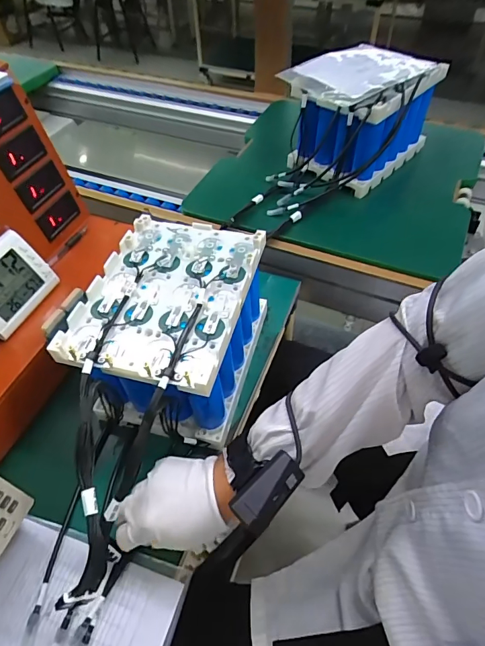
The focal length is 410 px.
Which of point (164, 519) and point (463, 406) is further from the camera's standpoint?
point (164, 519)

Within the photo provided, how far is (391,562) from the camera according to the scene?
0.396 meters

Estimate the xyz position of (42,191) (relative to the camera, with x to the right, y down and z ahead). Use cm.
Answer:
(-28.9, -19.0, 59.9)

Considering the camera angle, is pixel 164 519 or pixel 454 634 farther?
pixel 164 519

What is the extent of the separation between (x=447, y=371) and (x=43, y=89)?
55.85 inches

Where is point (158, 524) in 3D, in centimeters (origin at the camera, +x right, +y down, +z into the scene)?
(-7.8, 18.8, 38.9)

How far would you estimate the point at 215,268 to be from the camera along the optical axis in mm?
510

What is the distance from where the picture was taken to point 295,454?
0.390 metres

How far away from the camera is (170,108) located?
1143 mm

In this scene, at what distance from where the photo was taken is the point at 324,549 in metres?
0.529

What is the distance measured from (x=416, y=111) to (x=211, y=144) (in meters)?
0.590

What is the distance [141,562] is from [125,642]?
0.068 metres

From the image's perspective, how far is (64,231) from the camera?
2.117 feet

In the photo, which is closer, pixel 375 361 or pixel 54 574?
pixel 375 361

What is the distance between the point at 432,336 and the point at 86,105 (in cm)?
125.9

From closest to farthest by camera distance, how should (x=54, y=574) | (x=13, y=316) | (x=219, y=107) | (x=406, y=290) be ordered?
1. (x=54, y=574)
2. (x=13, y=316)
3. (x=406, y=290)
4. (x=219, y=107)

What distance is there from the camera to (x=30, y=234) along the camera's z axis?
0.593 metres

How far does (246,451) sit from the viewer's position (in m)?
0.407

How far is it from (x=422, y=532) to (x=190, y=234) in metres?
0.423

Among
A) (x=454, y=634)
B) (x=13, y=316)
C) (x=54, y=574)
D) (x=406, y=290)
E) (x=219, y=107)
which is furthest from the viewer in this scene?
(x=219, y=107)

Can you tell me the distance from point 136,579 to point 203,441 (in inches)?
6.21

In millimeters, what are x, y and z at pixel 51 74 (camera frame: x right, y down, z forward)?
(-566, -736, 1230)

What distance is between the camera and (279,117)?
1030mm
